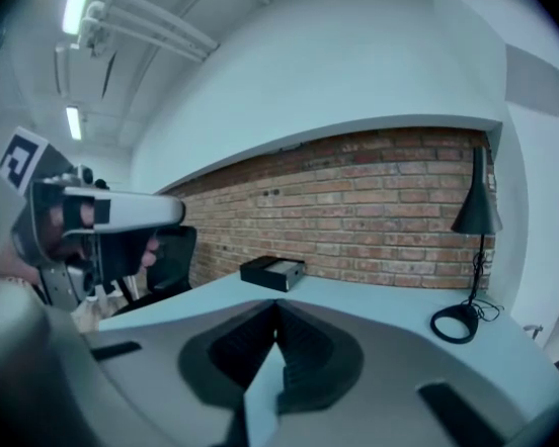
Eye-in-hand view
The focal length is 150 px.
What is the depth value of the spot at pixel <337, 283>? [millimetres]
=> 610 mm
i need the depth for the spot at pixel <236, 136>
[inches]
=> 29.4 in
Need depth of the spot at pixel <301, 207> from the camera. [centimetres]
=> 72.2 cm
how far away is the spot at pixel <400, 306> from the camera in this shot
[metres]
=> 0.384 m
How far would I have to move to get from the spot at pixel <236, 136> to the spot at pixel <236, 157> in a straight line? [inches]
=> 4.6 in
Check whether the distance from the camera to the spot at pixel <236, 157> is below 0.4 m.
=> No
